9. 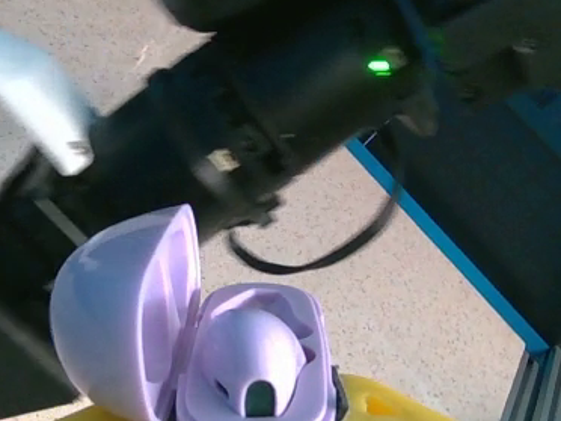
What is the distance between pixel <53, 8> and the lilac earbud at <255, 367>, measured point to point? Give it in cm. 60.5 cm
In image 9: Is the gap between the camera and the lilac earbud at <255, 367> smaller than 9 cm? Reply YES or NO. YES
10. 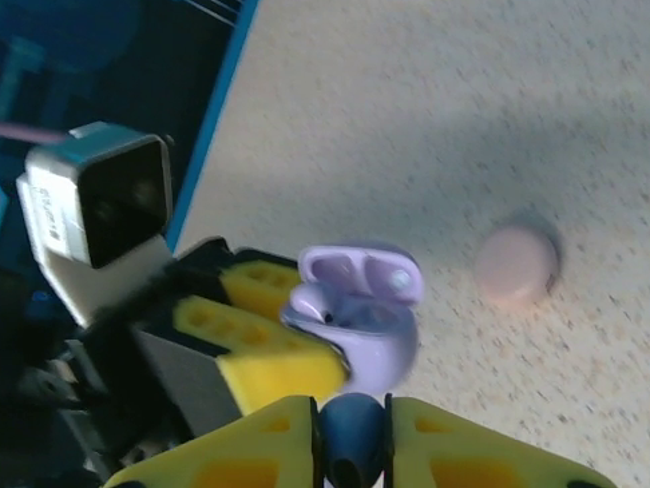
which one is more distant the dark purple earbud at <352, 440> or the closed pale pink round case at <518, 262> the closed pale pink round case
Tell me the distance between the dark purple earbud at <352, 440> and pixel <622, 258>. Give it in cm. 23.2 cm
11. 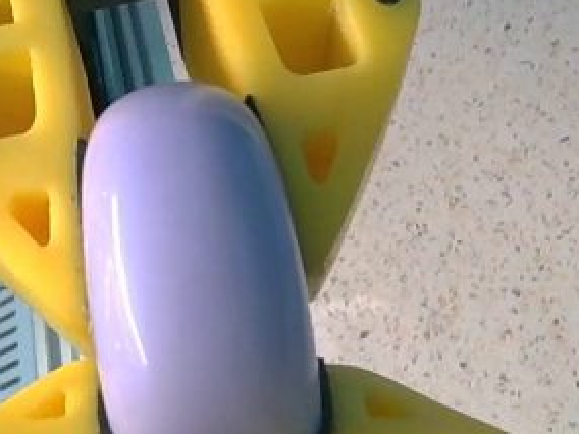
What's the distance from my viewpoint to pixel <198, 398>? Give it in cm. 7.0 cm
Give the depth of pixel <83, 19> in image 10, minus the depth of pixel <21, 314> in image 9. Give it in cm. 49.4 cm
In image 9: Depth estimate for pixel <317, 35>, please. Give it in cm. 16.8 cm
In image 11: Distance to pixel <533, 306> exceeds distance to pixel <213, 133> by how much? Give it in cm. 28.9 cm
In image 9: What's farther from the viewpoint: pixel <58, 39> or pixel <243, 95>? pixel <58, 39>
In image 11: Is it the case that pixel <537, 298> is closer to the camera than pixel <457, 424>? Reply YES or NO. NO
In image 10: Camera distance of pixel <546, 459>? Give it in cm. 6.6 cm
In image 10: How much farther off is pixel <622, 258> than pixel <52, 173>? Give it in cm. 9.1 cm
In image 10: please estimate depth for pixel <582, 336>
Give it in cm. 26.7 cm
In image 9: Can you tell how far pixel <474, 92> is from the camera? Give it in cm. 16.2 cm
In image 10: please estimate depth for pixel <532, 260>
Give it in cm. 27.8 cm
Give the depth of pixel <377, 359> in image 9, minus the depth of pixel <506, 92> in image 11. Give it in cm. 13.0 cm
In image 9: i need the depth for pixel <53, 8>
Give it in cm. 58.1 cm
